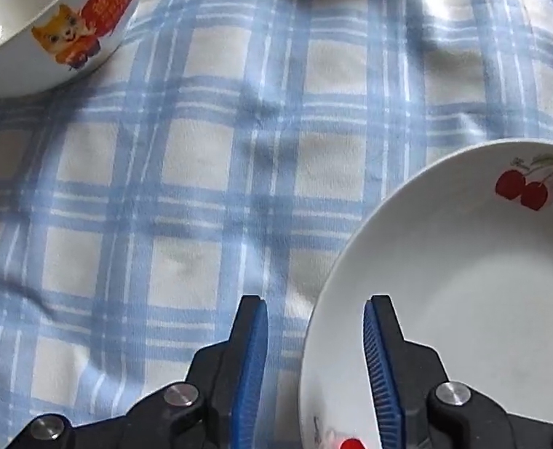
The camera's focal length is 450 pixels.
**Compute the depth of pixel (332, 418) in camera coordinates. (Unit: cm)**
14.5

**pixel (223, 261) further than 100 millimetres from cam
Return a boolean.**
true

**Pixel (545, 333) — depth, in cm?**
16.4

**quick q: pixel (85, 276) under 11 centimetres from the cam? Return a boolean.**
false

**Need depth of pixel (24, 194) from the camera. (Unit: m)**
0.192

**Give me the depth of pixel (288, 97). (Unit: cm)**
19.6

